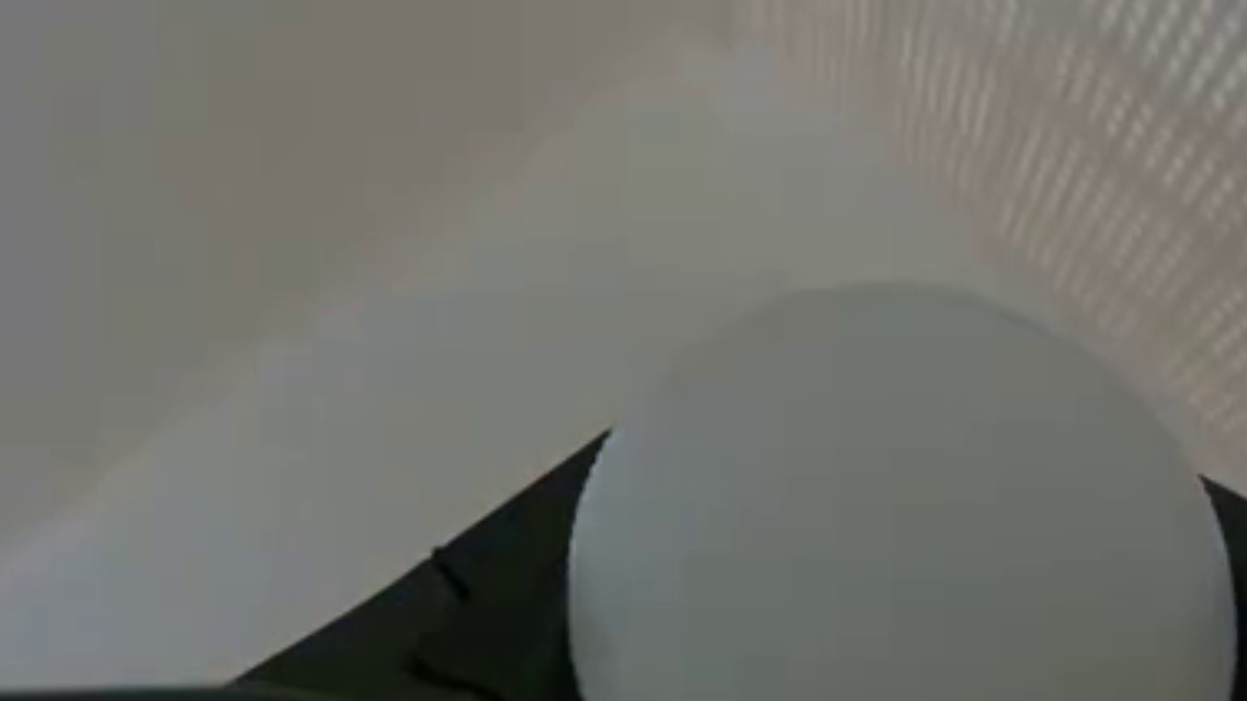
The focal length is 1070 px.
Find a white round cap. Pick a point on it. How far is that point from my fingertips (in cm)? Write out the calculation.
Where the fingertips would meet: pixel (888, 483), depth ~ 10.9 cm
White round cap: pixel (899, 600), depth ~ 7.2 cm
Ahead = object depth - fingertip depth = 7.2 - 10.9 = -3.7 cm
Right of the fingertips ~ -0.3 cm
Down from the fingertips ~ 0.1 cm
Total distance = sqrt(ahead**2 + right**2 + down**2) = sqrt((-3.7)**2 + (-0.3)**2 + 0.1**2) = 3.7 cm
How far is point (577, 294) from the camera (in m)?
0.22
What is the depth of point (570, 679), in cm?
7.0
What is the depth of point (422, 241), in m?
0.22
